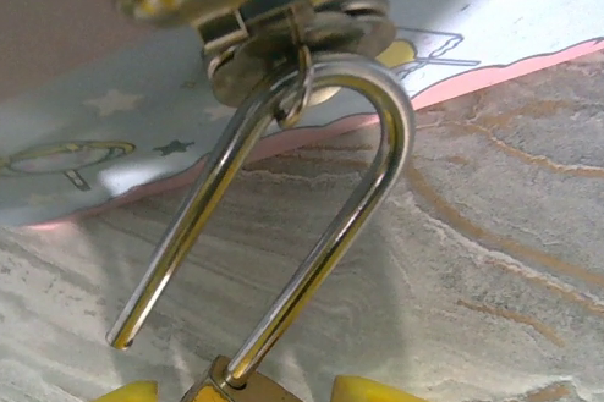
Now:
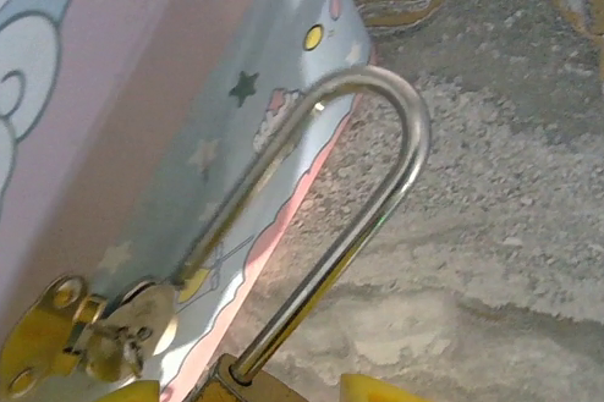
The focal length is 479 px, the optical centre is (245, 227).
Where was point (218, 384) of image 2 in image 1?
moved
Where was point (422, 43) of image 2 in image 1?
out of view
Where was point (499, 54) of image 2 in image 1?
out of view
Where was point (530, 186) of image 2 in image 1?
out of view
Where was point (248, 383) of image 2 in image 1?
on the gripper
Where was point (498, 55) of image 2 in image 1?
out of view
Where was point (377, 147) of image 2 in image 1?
out of view
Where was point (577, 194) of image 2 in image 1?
out of view
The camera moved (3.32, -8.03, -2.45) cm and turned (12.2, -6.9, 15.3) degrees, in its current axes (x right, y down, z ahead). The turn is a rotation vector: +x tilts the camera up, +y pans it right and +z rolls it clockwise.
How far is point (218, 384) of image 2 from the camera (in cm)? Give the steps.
Same point in image 1: it moved, so can't triangulate
Depth ≈ 7.8 cm
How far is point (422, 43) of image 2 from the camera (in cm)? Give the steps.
Same point in image 1: out of view, so can't triangulate
Depth ≈ 11.9 cm
